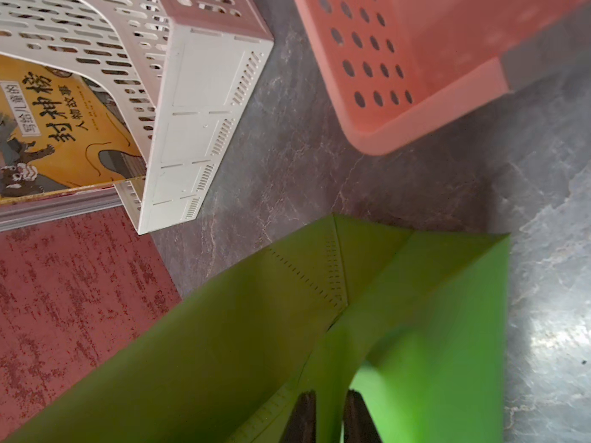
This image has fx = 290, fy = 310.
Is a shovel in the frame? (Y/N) N
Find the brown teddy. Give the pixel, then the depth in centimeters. I'd need a view that shows the brown teddy, and this one doesn't.
